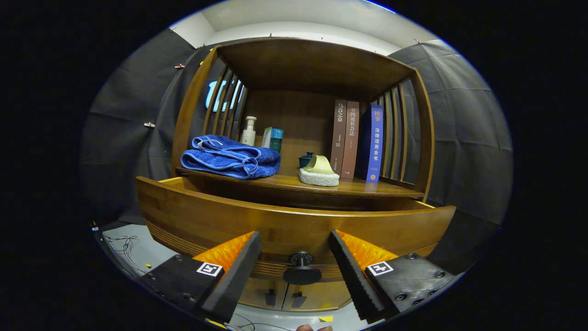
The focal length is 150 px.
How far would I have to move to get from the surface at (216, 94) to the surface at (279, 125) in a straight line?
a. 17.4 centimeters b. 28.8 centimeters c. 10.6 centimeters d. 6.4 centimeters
b
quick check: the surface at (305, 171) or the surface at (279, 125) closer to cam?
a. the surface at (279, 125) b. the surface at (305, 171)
b
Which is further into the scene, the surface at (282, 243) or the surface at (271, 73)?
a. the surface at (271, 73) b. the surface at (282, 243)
a
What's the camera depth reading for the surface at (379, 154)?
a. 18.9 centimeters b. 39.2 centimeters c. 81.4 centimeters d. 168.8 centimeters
b
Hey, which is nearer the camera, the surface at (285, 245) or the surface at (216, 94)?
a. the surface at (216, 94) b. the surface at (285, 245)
b
